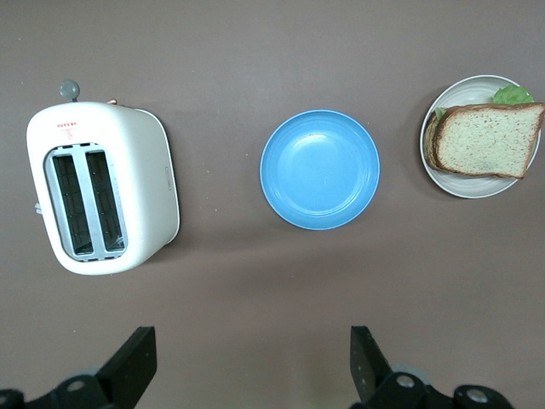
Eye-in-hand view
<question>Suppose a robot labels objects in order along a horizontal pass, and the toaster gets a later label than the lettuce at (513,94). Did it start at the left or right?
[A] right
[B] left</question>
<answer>A</answer>
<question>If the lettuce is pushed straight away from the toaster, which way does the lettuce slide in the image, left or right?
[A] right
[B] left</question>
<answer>A</answer>
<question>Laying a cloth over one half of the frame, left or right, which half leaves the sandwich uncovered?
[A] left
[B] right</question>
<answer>A</answer>
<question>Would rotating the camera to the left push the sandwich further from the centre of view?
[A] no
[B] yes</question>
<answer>B</answer>
